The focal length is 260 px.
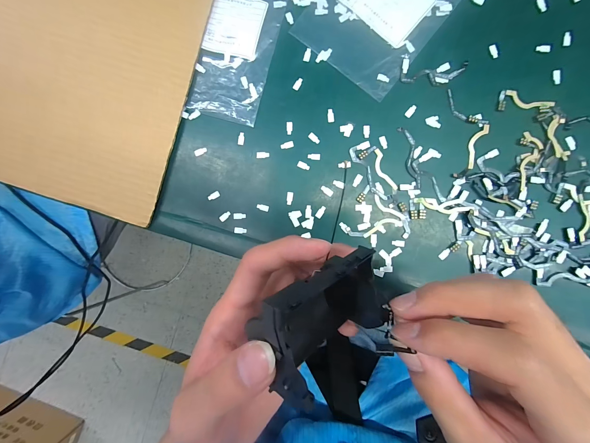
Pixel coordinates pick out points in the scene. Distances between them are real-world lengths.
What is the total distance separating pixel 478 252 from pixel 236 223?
20.7 cm

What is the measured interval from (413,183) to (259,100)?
150mm

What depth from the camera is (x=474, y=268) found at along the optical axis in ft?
0.725

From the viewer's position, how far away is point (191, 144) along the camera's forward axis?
0.237 metres

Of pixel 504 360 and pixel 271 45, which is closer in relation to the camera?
pixel 504 360

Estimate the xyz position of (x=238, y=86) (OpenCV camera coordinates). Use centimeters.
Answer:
(-5.0, -11.8, 23.3)

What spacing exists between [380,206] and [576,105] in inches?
6.95

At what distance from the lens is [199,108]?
235 millimetres

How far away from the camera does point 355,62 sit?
227 mm

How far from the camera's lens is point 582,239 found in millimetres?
215

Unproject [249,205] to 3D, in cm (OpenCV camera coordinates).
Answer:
(-4.0, -1.4, 23.5)

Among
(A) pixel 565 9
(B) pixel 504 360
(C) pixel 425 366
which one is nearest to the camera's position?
(B) pixel 504 360

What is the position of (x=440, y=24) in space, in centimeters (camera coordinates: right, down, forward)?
(12.2, -16.5, 22.2)

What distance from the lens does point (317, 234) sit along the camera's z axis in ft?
0.758

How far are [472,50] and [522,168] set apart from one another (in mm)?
105

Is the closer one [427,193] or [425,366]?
[425,366]

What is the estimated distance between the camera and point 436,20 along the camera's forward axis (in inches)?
8.72

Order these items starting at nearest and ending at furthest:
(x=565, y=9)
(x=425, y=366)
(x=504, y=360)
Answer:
(x=504, y=360) < (x=425, y=366) < (x=565, y=9)

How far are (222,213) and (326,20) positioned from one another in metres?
0.190

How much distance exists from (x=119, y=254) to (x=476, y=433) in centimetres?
109.5

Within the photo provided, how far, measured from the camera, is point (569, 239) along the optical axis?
0.215 metres

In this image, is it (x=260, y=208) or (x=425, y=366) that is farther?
(x=260, y=208)

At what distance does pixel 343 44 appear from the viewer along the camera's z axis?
228 mm
